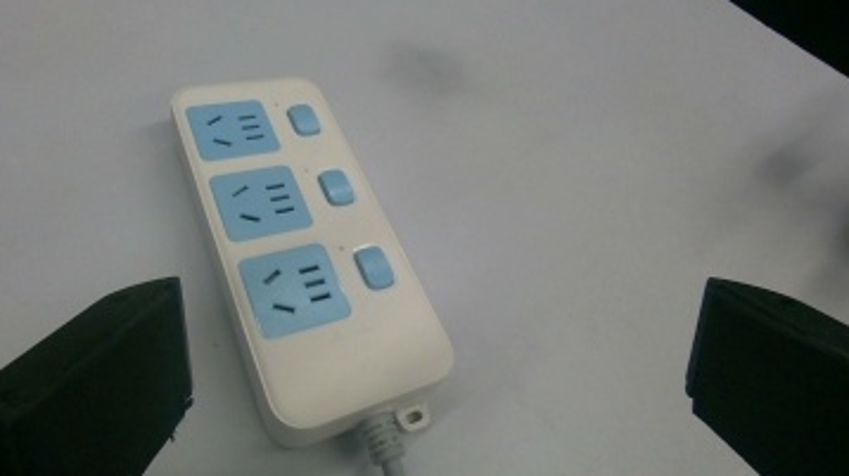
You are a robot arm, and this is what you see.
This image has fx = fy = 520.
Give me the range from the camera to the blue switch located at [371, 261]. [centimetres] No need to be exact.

Somewhere near 21 centimetres.

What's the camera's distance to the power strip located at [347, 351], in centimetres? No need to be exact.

The depth is 18 centimetres.

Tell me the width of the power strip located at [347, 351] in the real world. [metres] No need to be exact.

Around 0.07 metres, I'd say.

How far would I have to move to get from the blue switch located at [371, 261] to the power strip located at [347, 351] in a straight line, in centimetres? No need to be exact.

Approximately 4 centimetres.

